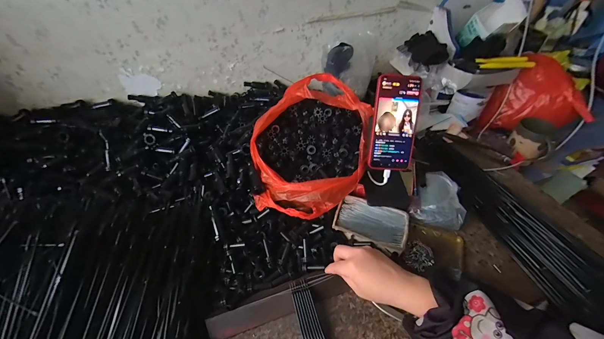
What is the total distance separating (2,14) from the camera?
0.470 meters

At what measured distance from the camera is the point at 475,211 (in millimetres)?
497

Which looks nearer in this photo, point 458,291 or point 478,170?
point 458,291

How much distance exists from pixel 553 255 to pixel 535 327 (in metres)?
0.230

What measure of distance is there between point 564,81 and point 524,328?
72.8 cm

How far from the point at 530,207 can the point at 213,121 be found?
749mm

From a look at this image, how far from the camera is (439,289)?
0.306 meters

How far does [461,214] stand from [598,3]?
902 mm

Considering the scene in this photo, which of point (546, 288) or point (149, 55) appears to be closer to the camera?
point (546, 288)

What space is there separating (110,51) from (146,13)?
4.69 inches

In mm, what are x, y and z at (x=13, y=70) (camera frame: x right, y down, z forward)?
(-599, -206, 528)

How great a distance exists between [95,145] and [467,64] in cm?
94.4

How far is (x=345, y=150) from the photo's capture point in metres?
0.502

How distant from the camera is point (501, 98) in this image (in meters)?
0.731

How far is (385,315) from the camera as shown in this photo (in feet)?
1.270

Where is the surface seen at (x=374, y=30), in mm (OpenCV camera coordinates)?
(204, -390, 715)

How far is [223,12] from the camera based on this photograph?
575 millimetres

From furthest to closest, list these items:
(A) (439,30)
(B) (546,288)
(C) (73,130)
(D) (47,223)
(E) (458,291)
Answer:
1. (A) (439,30)
2. (C) (73,130)
3. (B) (546,288)
4. (D) (47,223)
5. (E) (458,291)

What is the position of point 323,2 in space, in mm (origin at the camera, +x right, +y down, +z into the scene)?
(52, -410, 624)

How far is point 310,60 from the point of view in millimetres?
720

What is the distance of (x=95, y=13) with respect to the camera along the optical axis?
20.07 inches

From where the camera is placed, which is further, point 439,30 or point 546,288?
point 439,30

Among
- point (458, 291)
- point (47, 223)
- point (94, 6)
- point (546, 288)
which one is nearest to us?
point (458, 291)
